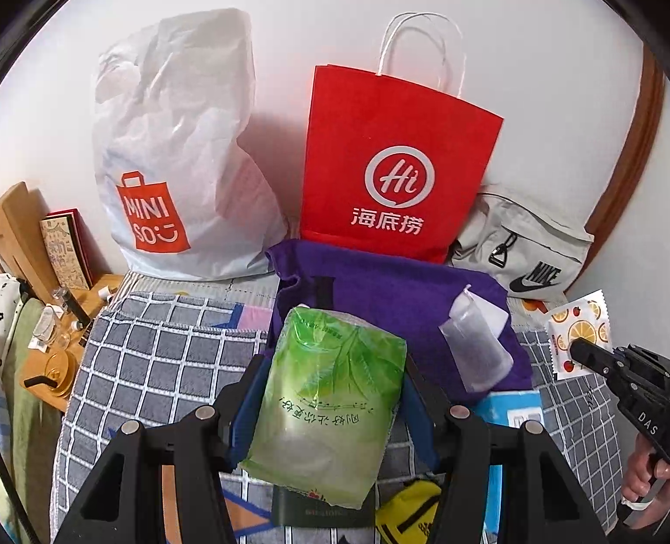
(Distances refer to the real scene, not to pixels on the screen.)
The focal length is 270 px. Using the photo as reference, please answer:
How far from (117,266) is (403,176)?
68.5 centimetres

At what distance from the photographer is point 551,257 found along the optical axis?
1.187 ft

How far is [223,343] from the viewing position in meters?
0.28

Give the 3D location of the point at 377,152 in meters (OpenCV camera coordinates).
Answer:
(0.048, -0.136, 0.281)

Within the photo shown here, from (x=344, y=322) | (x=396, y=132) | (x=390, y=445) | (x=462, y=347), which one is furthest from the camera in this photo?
(x=462, y=347)

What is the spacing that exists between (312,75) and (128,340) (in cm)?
42.4

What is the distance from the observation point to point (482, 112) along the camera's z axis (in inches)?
9.27

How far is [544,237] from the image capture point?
350mm

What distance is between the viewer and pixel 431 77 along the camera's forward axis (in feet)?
0.99

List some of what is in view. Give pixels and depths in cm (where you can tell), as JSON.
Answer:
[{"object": "white Miniso plastic bag", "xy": [175, 164], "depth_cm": 19.4}, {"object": "wooden bedside table", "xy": [32, 368]}, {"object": "green tissue pack", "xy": [327, 404], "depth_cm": 9.0}, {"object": "checked blanket", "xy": [162, 360], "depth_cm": 24.9}]

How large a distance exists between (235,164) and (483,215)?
1.173ft

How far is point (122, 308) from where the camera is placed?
10.79 inches

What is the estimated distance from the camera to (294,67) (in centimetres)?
29.2

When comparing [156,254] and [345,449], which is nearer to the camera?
[345,449]

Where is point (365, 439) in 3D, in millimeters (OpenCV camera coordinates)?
(12, 63, 86)

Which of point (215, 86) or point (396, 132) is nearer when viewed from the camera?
point (215, 86)

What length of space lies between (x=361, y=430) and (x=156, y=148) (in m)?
0.26

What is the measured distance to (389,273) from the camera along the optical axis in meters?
0.39
